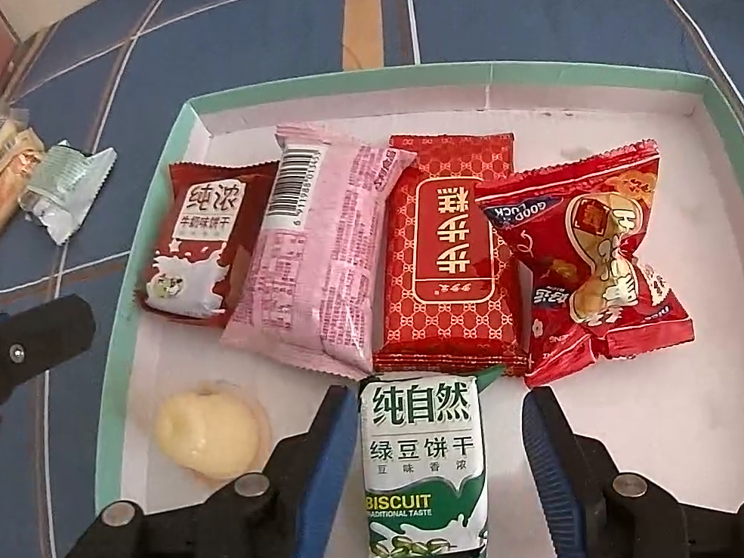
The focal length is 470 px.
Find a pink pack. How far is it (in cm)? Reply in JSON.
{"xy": [303, 309], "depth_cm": 16.5}
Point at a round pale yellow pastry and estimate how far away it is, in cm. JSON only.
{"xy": [214, 433], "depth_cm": 15.0}
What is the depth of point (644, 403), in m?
0.170
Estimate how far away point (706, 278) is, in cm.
18.9
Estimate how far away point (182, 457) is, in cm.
14.2
